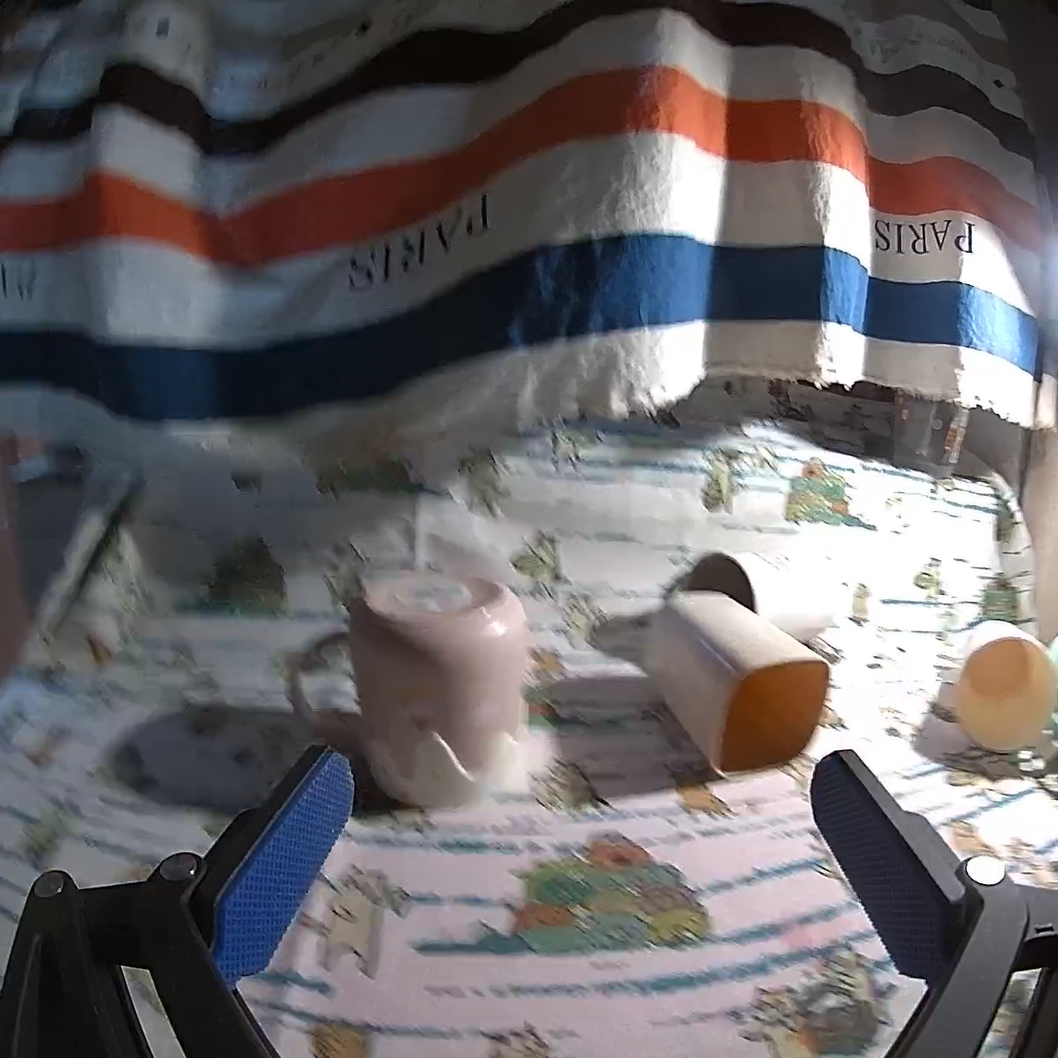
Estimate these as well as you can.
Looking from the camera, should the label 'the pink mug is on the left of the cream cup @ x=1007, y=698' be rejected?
no
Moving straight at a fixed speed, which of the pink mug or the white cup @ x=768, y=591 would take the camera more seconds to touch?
the white cup
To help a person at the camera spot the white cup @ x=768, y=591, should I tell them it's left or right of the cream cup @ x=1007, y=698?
left
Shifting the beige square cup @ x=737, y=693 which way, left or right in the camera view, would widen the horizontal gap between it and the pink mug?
right
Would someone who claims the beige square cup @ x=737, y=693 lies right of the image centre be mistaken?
no
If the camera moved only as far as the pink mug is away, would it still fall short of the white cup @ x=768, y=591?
yes
